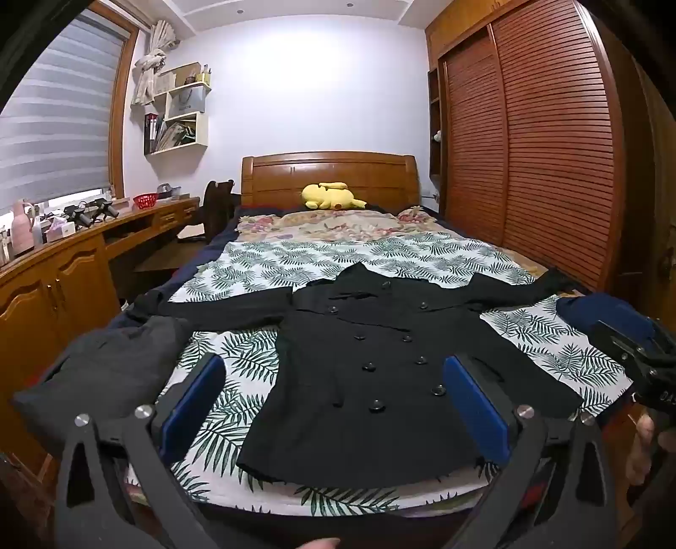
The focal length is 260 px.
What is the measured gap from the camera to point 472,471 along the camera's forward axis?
216mm

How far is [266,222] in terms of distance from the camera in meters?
1.676

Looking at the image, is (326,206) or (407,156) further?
(407,156)

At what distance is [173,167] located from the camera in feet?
6.135

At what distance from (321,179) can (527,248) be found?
156.8cm

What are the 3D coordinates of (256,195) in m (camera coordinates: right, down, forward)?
(-0.637, -0.686, 1.950)

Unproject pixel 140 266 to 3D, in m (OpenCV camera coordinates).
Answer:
(-1.171, -0.088, 1.240)

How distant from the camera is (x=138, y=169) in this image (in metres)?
1.547

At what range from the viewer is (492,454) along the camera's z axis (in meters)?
0.061

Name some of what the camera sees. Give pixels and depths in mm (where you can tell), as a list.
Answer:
- yellow plush toy [332, 197]: 1830 mm
- black coat [363, 372]: 413 mm
- thin white leaf-print sheet [304, 258]: 1035 mm
- dark grey folded garment [106, 368]

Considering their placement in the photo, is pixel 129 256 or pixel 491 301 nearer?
pixel 491 301

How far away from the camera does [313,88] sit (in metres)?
1.772

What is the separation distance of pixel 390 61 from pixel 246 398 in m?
2.637

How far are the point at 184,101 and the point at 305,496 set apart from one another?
248.2 cm

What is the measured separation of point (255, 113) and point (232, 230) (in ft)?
3.726

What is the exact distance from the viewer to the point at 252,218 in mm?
1728

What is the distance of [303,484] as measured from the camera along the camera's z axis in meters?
0.202

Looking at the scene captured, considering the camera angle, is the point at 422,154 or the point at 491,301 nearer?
the point at 491,301
